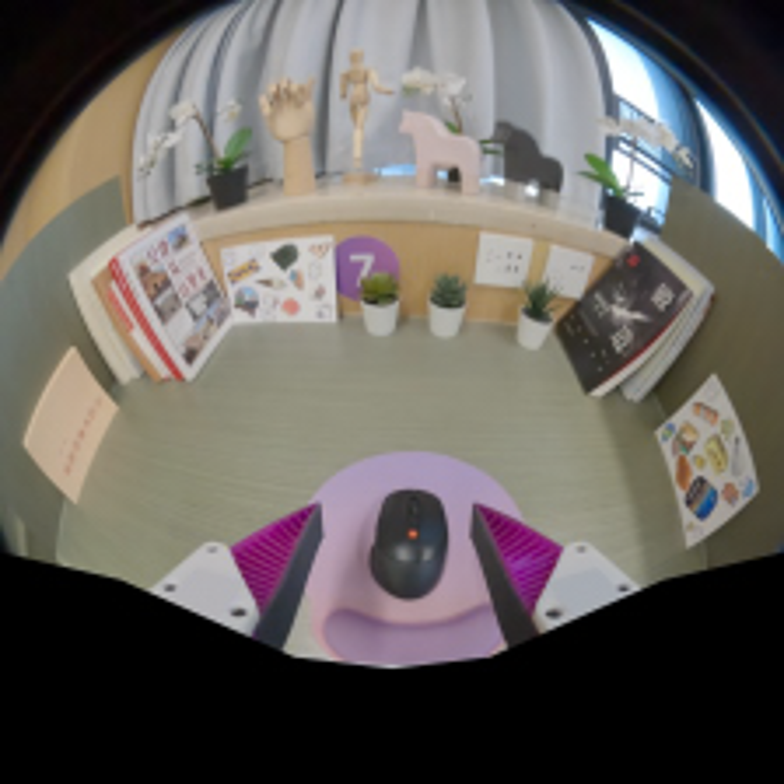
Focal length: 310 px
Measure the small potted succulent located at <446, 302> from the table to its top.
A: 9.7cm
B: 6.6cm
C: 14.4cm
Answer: A
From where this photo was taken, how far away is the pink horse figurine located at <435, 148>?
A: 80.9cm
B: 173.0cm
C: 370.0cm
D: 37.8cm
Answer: D
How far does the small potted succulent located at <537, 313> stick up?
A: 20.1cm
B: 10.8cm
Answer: B
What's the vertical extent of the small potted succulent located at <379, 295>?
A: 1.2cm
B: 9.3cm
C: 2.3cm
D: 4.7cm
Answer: B
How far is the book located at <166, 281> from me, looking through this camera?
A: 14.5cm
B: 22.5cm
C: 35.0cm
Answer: C
